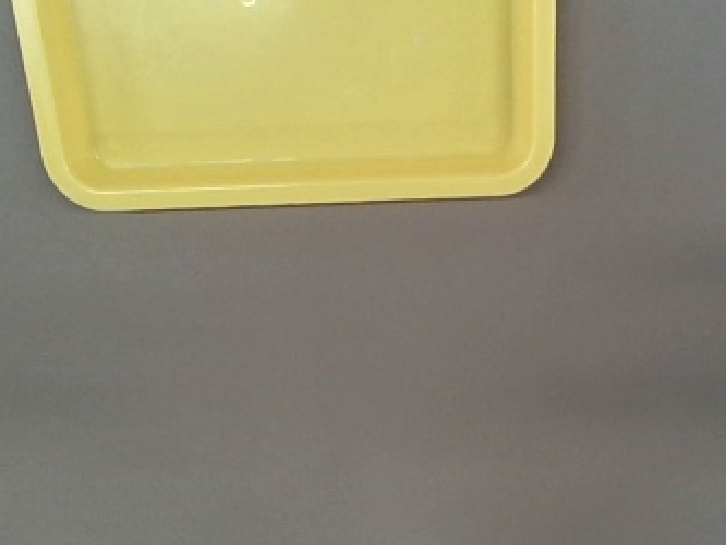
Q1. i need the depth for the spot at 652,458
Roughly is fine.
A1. 63 centimeters from the camera.

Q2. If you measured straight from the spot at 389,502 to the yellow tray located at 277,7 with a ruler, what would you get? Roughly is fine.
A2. About 37 centimeters, straight-line.

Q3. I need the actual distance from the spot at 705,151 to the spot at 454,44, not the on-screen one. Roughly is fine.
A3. It comes to 19 centimeters.

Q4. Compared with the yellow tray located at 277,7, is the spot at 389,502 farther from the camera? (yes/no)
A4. Yes.

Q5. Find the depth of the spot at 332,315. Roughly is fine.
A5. Estimated at 62 centimeters.

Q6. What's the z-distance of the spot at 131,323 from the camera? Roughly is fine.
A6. Roughly 63 centimeters from the viewpoint.

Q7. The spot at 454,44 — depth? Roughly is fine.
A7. It's 57 centimeters away.

